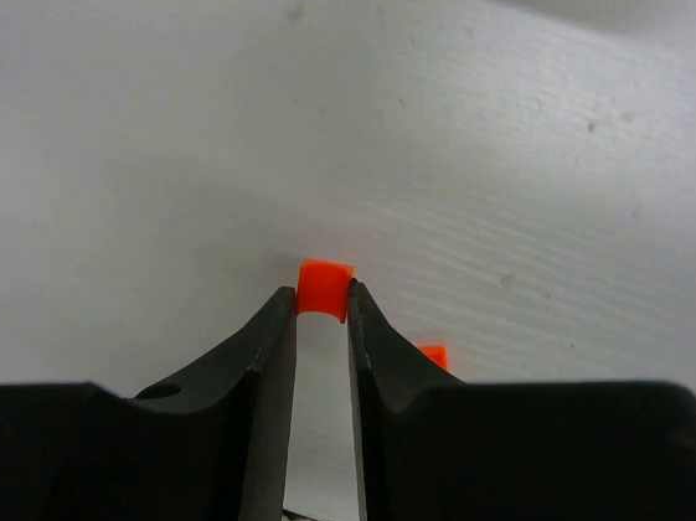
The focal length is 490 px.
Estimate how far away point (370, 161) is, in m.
0.175
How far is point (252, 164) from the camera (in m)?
0.180
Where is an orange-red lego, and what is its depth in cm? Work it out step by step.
Position in the image: (325, 280)
Edges: (320, 311), (328, 261)
Apparent size = √((328 - 320)² + (311 - 261)²) = 51 px
Physical size ≈ 1.7 cm
Depth = focal length · physical size / apparent size = 490 · 1.7 / 51 = 16.3 cm
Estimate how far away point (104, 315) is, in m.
0.193
